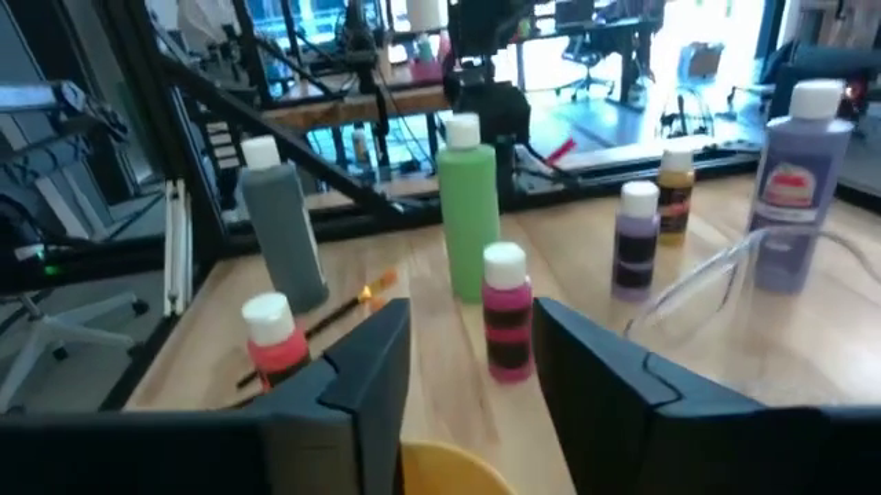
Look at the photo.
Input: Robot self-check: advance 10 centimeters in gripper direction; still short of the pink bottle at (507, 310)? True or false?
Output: true
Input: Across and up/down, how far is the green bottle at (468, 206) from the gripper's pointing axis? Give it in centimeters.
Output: right by 1.4 centimeters and down by 4.6 centimeters
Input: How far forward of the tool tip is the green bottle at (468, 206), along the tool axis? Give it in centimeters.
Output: approximately 26.1 centimeters
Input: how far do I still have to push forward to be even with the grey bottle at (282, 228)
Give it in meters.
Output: approximately 0.271 meters
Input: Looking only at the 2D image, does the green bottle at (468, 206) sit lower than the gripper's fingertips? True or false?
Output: false
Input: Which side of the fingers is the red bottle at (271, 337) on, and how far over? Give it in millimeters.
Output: left by 109 millimeters
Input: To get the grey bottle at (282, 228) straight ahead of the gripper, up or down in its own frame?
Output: down
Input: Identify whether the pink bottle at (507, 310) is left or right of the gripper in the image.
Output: right
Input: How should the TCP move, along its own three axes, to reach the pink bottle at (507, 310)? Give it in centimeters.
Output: right by 3.4 centimeters, down by 8.8 centimeters and forward by 16.3 centimeters
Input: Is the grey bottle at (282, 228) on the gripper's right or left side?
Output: left
